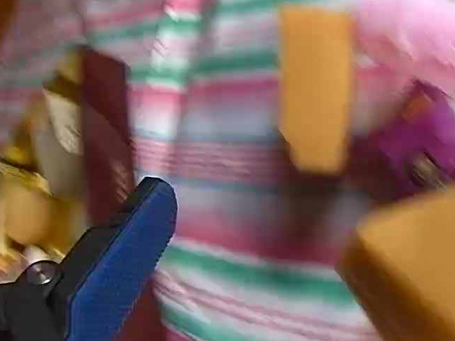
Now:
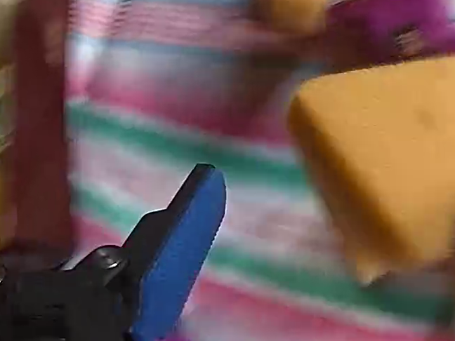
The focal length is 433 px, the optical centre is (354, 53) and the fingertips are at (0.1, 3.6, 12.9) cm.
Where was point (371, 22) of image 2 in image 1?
[388, 158]
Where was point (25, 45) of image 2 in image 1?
[96, 182]
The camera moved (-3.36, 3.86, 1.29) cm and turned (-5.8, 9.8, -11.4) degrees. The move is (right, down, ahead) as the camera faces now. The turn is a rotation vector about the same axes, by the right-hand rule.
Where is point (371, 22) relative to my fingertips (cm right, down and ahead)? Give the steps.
Match in image 1: (388, 158)
Lens distortion: small
Without the rotation = (388, 158) rotated by (5.8, -9.8, 11.4) degrees = (297, 110)
Parallax in y = 110 − 22 = 88 px
Pixels from centre = 110 − 53 = 57 px
Depth = (focal length × move down − pixels from centre × move ahead) / parallax = (433 × 3.86 − 57 × 1.29) / 88 = (1671.38 − 73.53) / 88 = 1597.85 / 88 = 18.2 cm
Right of the camera = (x − centre x) × depth / focal length = (371 − 354) × 18.2 / 433 = 0.7 cm
Down from the camera = (y − centre y) × depth / focal length = (22 − 53) × 18.2 / 433 = -1.3 cm
From the fingertips = (right, down, depth) − fingertips = (0.7, -1.3, 18.2) − (0.1, 3.6, 12.9) = (0.6, -4.9, 5.3) cm
Between the fingers? no
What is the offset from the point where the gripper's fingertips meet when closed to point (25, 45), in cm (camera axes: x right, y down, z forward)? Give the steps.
Match in image 1: (96, 182)
Lens distortion: too large to triangulate
Depth by eye ≈ 21.5 cm
Right of the camera ≈ -20.8 cm
Down from the camera ≈ -0.5 cm
From the fingertips = (right, down, depth) − fingertips = (-20.8, -0.5, 21.5) − (0.1, 3.6, 12.9) = (-20.9, -4.1, 8.6) cm
Between the fingers? no
